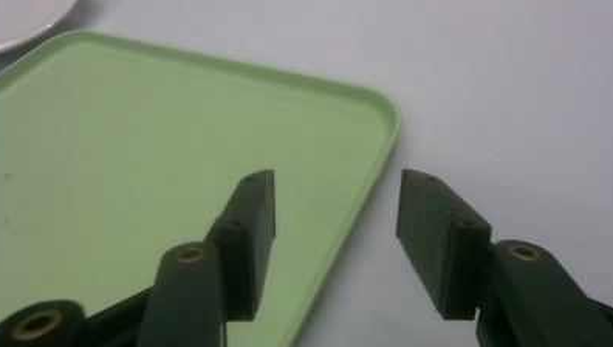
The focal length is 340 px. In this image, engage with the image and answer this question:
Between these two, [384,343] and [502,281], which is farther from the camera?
[384,343]

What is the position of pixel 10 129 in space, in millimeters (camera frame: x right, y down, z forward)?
(-244, -36, 276)

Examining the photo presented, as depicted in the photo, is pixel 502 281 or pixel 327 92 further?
pixel 327 92

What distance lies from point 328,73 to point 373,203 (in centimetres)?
11.6

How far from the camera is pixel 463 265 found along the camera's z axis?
73 mm

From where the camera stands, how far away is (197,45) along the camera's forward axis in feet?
1.00

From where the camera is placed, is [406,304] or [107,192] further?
[107,192]

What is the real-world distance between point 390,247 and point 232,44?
0.23 meters

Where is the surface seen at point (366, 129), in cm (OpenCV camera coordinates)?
(3.9, -2.8, 21.7)

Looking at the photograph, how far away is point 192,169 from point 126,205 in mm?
46

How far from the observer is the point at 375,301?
0.518 feet

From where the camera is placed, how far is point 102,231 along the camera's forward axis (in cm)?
20.5

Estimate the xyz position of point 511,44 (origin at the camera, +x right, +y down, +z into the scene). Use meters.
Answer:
(0.149, -0.094, 0.242)

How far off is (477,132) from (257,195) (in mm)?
167

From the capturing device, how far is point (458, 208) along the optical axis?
0.254ft

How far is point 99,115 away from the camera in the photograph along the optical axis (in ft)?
0.88

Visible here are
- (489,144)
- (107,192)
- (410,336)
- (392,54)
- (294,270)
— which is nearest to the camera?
(410,336)

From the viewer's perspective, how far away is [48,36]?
0.36 meters

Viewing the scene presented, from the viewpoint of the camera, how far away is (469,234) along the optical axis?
0.07 meters

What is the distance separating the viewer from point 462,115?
0.696ft

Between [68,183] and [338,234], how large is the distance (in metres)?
0.19

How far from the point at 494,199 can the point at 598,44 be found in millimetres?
152

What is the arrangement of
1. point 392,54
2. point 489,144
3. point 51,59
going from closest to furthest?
point 489,144 < point 392,54 < point 51,59
